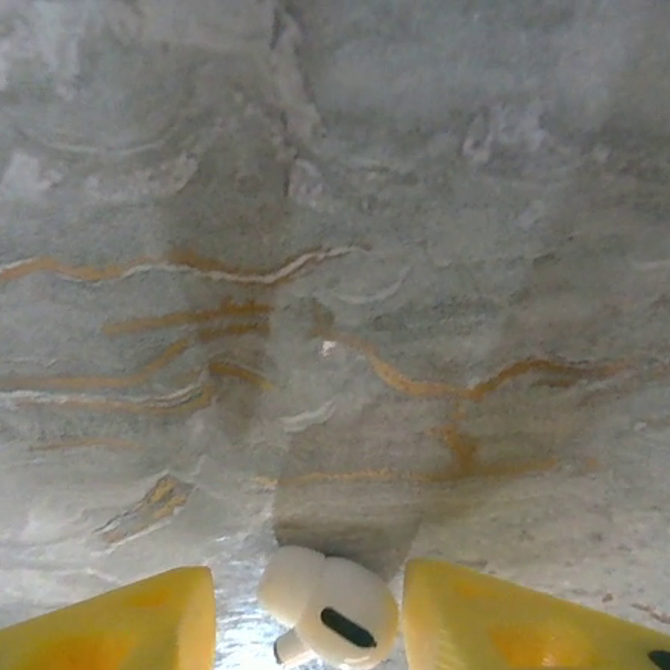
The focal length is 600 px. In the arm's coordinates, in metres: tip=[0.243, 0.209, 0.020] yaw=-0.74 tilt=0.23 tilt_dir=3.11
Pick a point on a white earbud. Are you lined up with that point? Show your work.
White earbud: at (331, 615)
Where the gripper would land: (310, 591)
Error right in the image ≈ 0.003 m
Error up in the image ≈ -0.001 m
Image right, in the arm's axes = (cos(yaw), sin(yaw)) = (cos(-0.74), sin(-0.74)) = (0.738, -0.674)
Image up, in the arm's axes = (-sin(yaw), cos(yaw)) = (0.674, 0.738)
Move = error right × image right + error up × image up = 0.003 × (0.738, -0.674) + (-0.001) × (0.674, 0.738) = (0.002, -0.003) m
Target = tip + move = (0.243, 0.209) + (0.002, -0.003) = (0.245, 0.206) m
Distance to move = √(0.002² + (-0.003)²) = 0.004 m
Lined up (within 0.02 m)? 0.004 < 0.02, so yes
